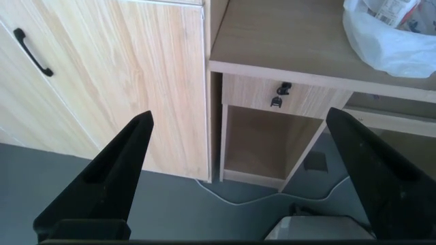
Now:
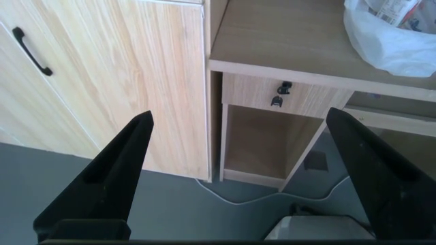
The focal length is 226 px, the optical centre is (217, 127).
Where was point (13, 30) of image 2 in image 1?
[14, 31]
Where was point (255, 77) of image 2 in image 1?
[254, 78]
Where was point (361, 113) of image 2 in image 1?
[360, 114]
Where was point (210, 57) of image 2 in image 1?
[210, 58]
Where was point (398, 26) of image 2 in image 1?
[396, 27]
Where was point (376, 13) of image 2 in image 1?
[375, 15]
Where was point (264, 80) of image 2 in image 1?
[264, 81]
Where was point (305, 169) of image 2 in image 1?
[305, 170]
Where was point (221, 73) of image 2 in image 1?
[220, 74]
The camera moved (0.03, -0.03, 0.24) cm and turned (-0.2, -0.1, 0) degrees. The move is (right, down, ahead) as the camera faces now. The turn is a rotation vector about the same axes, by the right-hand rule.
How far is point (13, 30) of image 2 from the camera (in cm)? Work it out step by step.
Same point in image 1: (14, 31)
Lens distortion: small
With the camera's turn undone = (14, 31) rotated by (0.2, 0.1, 0) degrees = (14, 30)
Disparity in x = 14 - 13 = 1 px, too small to triangulate
Estimated depth ≈ 45.3 cm
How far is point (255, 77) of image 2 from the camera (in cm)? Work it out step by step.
Same point in image 1: (254, 78)
Lens distortion: small
With the camera's turn undone = (254, 78) rotated by (0.2, 0.1, 0) degrees = (254, 77)
Disparity in x = 254 - 255 = -1 px, too small to triangulate
Estimated depth ≈ 48.7 cm
